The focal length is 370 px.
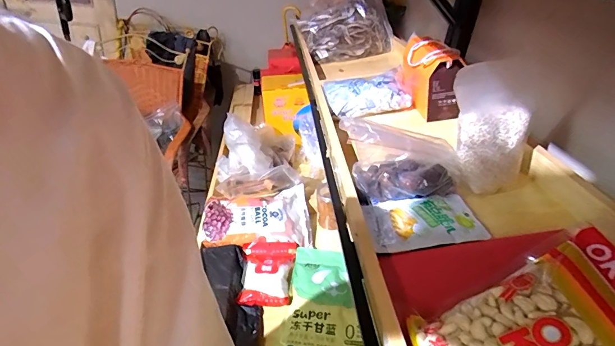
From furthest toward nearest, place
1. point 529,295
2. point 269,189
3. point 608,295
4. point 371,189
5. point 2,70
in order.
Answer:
1. point 269,189
2. point 371,189
3. point 529,295
4. point 608,295
5. point 2,70

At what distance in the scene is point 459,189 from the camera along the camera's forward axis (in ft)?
1.900

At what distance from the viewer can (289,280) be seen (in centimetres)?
93.6

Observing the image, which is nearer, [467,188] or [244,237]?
[467,188]

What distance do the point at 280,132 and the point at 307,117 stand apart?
143 millimetres

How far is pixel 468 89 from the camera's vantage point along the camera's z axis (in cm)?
51.1

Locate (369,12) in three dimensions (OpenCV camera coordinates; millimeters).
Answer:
(209, -541, 1240)

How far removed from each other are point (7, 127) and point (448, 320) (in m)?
0.361

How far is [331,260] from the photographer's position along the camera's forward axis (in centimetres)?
99.4

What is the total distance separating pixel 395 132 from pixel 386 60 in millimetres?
849

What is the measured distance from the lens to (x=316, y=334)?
0.817m

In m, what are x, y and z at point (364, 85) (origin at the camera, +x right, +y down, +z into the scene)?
(0.135, -0.207, 0.876)

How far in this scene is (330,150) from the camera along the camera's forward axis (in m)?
0.703

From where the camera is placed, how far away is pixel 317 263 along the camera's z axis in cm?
98.7

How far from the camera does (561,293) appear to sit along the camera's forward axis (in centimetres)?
31.0

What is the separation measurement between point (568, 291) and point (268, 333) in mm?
664

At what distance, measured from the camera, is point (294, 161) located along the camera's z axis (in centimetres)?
147.0

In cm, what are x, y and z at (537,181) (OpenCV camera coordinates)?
(36.7, 1.4, 58.9)

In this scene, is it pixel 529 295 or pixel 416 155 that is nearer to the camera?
pixel 529 295

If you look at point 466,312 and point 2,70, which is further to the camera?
point 466,312

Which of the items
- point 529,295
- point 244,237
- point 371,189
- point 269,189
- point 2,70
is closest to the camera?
point 2,70

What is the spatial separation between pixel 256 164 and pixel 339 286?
49.3cm

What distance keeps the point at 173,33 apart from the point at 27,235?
1941mm
